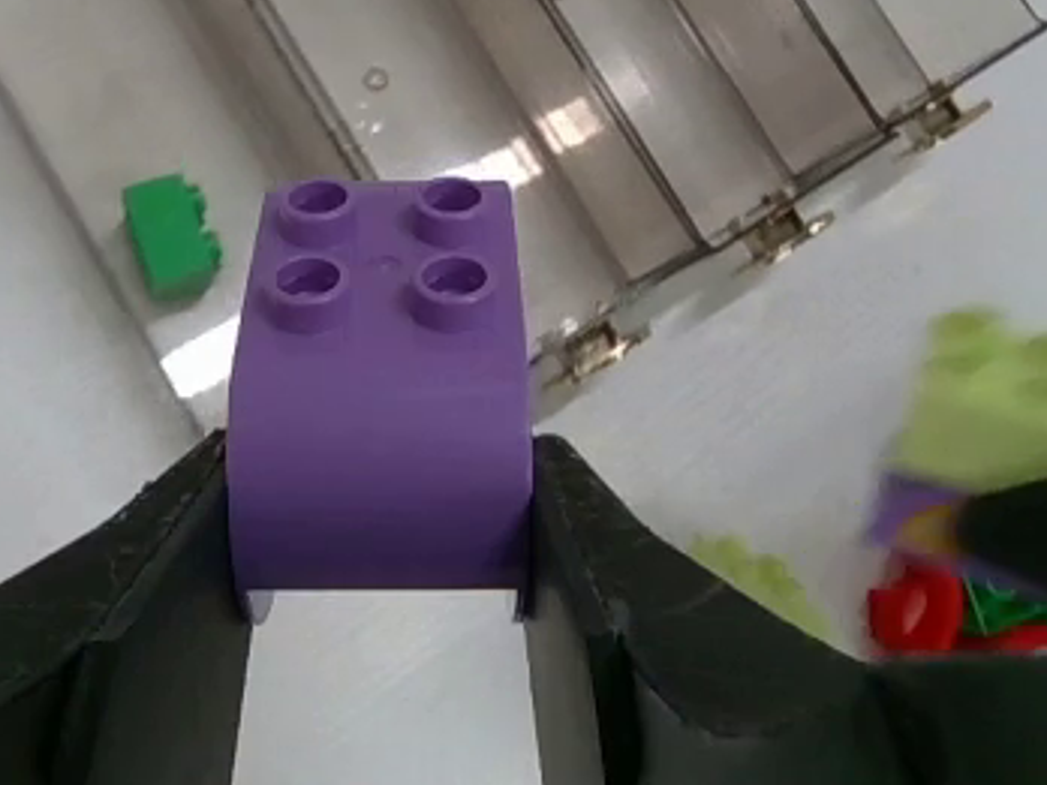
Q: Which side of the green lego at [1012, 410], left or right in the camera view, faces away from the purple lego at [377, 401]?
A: right
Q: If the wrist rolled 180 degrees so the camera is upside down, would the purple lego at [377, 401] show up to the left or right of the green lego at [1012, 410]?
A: right
